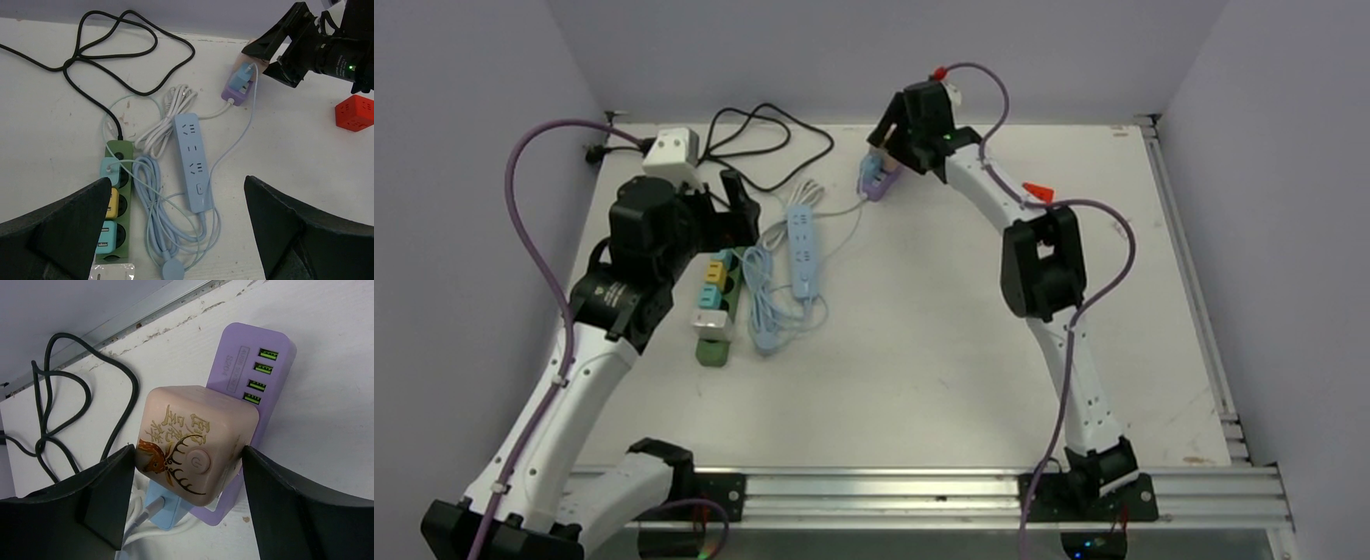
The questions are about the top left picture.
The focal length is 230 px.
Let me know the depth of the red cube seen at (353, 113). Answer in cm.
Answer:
About 51.4 centimeters
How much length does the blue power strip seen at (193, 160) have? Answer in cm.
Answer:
About 17.5 centimeters
